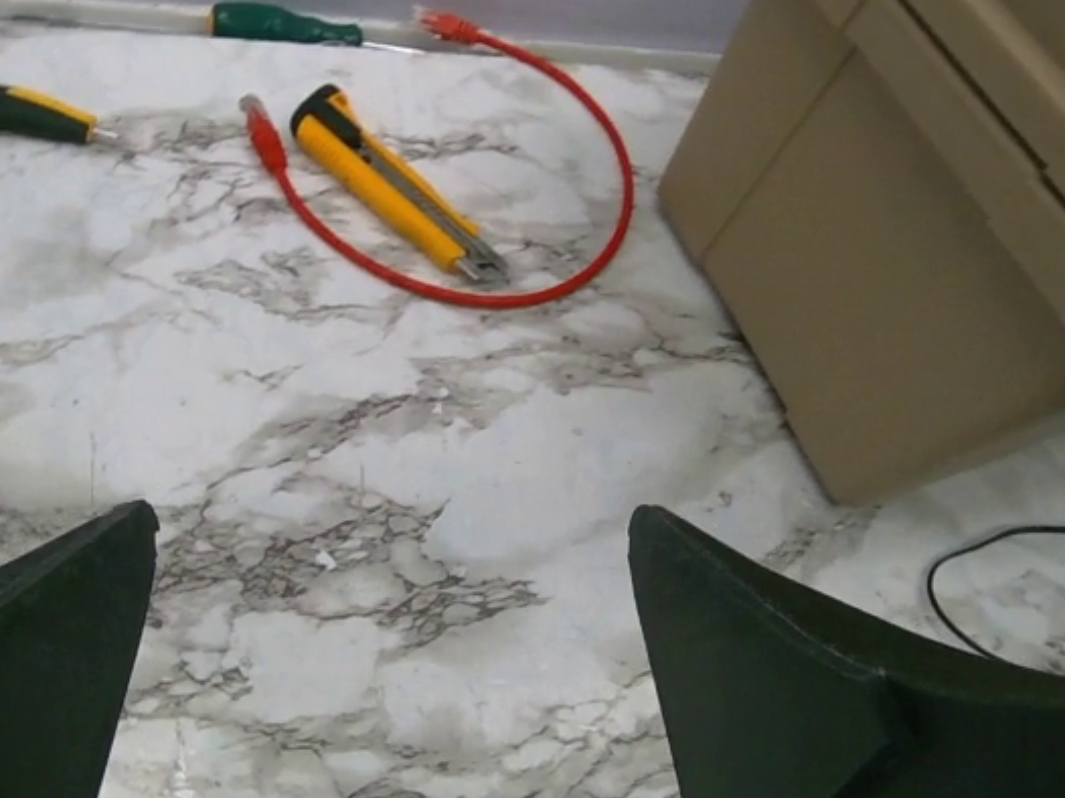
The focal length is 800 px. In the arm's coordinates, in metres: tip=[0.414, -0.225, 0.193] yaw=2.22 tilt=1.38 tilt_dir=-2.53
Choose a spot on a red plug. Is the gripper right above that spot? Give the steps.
Red plug: pixel (266, 140)
Spot straight below the gripper: (324, 694)
Error right in the image ≈ -0.049 m
Error up in the image ≈ 0.264 m
Image right, in the arm's axes = (cos(yaw), sin(yaw)) = (cos(2.22), sin(2.22)) = (-0.605, 0.797)
Image up, in the arm's axes = (-sin(yaw), cos(yaw)) = (-0.797, -0.605)
Move = error right × image right + error up × image up = -0.049 × (-0.605, 0.797) + 0.264 × (-0.797, -0.605) = (-0.181, -0.199) m
Goal = tip + move = (0.414, -0.225) + (-0.181, -0.199) = (0.233, -0.424) m
Length of the move = √((-0.181)² + (-0.199)²) = 0.269 m
Lined up (within 0.02 m)? 0.269 ≥ 0.02, so no
